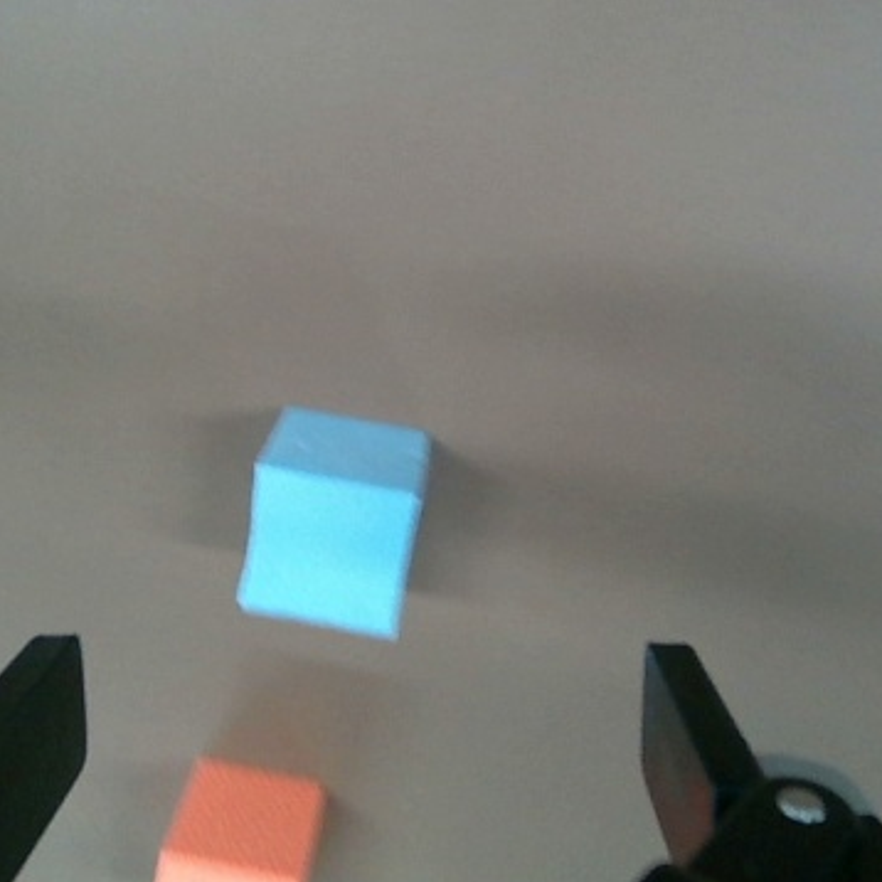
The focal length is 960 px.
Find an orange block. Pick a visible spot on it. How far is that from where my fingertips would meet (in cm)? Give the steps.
Where the fingertips would meet: pixel (372, 663), depth ≈ 16.4 cm
Orange block: pixel (240, 838), depth ≈ 41.3 cm
Forward = object depth - fingertip depth = 41.3 - 16.4 = 24.9 cm
Right of the fingertips ≈ -7.4 cm
Down from the fingertips ≈ 16.8 cm
Distance = √(forward² + right² + down²) = √(24.9² + (-7.4)² + 16.8²) = 30.9 cm
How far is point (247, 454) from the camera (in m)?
0.404
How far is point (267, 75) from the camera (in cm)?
36.3
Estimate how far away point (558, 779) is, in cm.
44.0
